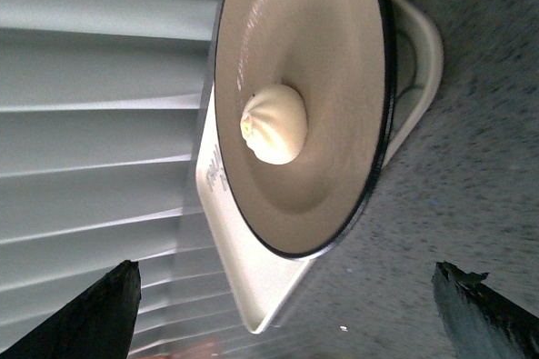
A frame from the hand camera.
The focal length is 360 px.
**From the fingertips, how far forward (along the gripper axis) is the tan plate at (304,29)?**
roughly 18.7cm

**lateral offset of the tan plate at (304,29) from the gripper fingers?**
right 2.8cm

